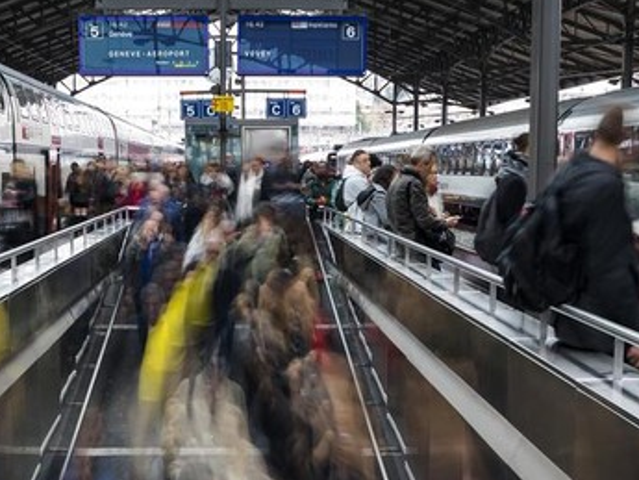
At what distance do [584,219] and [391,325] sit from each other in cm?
563

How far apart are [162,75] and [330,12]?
4.34m

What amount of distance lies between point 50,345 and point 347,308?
4.23 meters

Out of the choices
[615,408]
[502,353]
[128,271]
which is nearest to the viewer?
[615,408]

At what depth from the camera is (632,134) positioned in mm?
19184

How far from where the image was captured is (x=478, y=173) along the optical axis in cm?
3063

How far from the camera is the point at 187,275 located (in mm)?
8256

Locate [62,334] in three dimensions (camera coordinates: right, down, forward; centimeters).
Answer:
(-251, 92, 1240)

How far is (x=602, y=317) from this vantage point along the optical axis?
5509 mm

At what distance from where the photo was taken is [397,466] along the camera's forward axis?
1107 centimetres

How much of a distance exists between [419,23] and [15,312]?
41615 mm

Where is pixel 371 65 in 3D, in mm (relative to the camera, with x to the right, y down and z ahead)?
(2573, -8803, 66515)

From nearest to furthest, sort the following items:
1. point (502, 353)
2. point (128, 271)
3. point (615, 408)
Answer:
point (615, 408), point (502, 353), point (128, 271)

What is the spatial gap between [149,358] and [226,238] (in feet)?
6.38

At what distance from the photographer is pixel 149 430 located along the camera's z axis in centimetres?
768

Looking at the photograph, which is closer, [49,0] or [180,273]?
[180,273]

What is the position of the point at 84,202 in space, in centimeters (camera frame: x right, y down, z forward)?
(-582, -92, 3170)

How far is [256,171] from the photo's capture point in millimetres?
15254

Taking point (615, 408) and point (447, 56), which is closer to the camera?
point (615, 408)

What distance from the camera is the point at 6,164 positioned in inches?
887

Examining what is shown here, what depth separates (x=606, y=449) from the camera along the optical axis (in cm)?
483

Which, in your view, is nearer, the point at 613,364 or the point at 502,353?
the point at 613,364

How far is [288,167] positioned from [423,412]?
5.30 m
